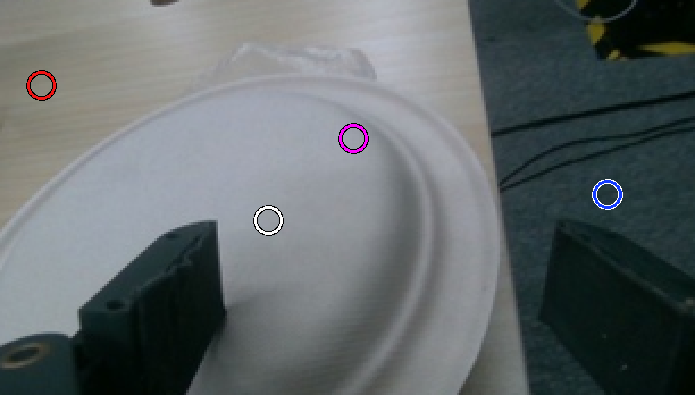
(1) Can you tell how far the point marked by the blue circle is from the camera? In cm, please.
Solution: 92.2
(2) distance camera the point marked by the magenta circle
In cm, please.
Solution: 15.4
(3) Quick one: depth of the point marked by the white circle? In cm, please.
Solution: 12.9
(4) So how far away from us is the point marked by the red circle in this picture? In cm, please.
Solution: 34.9
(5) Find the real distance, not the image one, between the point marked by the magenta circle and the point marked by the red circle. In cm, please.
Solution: 32.3
